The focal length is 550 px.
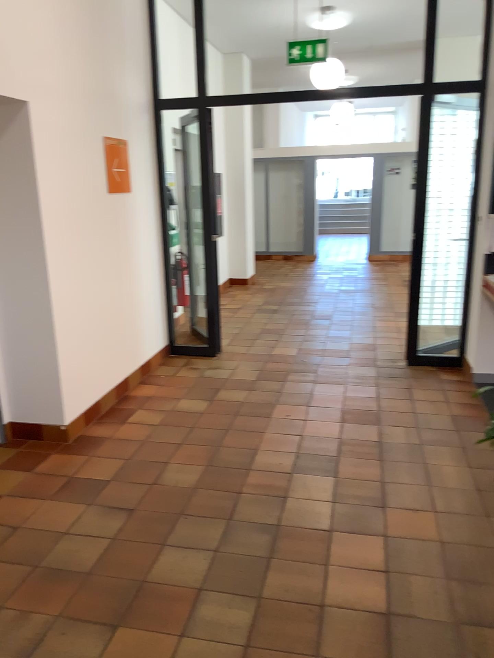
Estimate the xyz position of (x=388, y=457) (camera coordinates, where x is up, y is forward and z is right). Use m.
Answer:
(-0.82, 3.28, 0.86)

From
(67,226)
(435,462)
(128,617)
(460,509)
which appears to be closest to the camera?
(128,617)

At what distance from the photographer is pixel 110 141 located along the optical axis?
13.4 feet

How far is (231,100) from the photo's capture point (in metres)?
4.78

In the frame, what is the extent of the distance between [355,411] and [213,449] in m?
1.13

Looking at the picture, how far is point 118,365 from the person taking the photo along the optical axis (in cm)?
437

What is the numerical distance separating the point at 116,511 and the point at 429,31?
4139mm

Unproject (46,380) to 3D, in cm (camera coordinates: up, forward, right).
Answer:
(-38, 354, -129)

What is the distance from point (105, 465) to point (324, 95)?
3.48 metres

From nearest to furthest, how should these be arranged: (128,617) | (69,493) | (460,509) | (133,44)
(128,617)
(460,509)
(69,493)
(133,44)

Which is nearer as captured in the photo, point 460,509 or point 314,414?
point 460,509

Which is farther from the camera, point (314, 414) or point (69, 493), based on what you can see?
point (314, 414)

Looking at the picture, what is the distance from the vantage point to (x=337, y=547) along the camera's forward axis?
248 centimetres

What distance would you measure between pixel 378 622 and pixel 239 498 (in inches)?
39.7

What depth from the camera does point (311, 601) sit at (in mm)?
2170

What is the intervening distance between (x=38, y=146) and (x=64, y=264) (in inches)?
28.6

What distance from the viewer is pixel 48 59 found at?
10.7 ft

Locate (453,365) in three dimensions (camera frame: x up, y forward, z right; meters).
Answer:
(-0.38, 4.84, 1.83)

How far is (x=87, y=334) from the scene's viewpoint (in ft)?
12.6

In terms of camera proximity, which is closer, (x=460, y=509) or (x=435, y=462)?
(x=460, y=509)

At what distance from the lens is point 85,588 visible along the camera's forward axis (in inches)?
89.1

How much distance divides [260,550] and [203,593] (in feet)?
1.17

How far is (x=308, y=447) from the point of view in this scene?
343 cm
